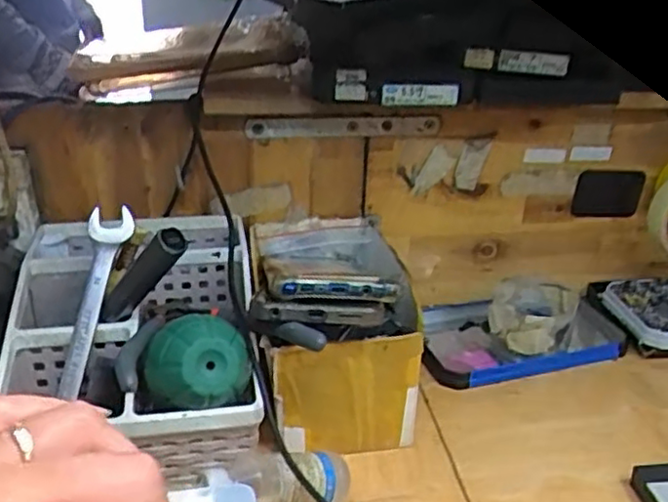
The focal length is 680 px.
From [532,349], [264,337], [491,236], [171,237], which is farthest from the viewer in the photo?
[491,236]

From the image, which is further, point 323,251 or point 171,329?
point 323,251

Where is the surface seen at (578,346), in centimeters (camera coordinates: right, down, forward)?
(18.9, 7.3, 52.7)

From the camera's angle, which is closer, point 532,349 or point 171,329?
point 171,329

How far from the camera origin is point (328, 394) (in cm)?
43.1

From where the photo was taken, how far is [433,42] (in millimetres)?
419

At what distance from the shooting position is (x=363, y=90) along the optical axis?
17.72 inches

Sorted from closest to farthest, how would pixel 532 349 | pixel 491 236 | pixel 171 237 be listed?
pixel 171 237 < pixel 532 349 < pixel 491 236

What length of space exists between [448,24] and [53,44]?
1292 mm

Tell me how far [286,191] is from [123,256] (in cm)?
14.5

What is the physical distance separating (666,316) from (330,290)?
296mm

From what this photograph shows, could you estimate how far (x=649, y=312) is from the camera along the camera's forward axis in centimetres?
54.5

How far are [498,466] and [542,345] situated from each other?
112mm

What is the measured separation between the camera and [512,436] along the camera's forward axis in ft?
1.542

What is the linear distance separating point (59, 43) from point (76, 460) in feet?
4.845

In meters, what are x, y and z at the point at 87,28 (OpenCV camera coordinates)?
(-0.624, -0.561, 1.728)

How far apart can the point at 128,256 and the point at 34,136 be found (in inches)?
5.06

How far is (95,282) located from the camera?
42.5 centimetres

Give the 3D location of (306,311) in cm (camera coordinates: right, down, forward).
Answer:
(-1.6, 3.4, 39.0)

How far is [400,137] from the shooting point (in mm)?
531

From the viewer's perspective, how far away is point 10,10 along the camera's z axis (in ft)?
4.650

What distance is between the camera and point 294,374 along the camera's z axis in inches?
16.55
